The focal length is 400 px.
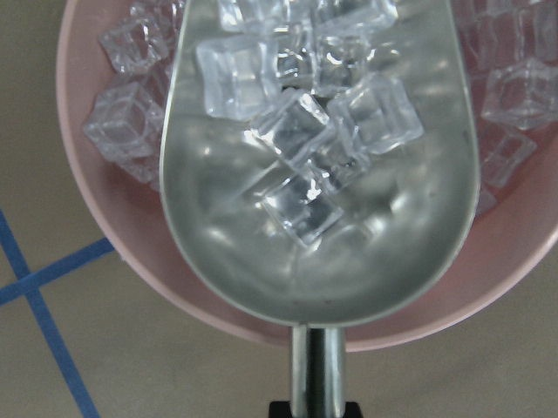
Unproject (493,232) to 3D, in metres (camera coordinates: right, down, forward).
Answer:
(0.088, 0.010, 0.166)

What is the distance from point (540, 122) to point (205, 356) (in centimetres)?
21.2

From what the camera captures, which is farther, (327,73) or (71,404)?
(71,404)

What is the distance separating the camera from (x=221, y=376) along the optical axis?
0.245m

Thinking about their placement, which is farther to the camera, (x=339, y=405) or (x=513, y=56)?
(x=513, y=56)

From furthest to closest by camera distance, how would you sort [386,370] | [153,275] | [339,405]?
[386,370]
[153,275]
[339,405]

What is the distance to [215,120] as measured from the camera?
0.144 m

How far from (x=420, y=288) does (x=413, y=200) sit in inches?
1.19

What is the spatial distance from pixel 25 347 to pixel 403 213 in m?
0.246

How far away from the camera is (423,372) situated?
23.8cm

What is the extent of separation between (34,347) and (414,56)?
269 millimetres

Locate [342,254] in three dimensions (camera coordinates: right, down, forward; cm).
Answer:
(2.2, 1.6, 14.0)

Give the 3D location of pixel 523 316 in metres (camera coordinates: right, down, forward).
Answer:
(0.142, 0.064, 0.235)

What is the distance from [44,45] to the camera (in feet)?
0.810

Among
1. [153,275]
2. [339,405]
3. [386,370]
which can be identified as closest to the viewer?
[339,405]

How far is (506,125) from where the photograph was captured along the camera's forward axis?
169mm

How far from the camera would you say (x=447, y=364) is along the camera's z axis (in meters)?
0.238

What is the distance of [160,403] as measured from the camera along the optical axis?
247 millimetres

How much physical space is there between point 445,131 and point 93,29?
14.2 centimetres

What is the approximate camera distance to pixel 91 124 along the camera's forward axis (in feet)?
0.517

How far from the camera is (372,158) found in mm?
141

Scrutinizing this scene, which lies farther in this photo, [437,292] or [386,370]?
[386,370]

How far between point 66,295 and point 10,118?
0.115 m
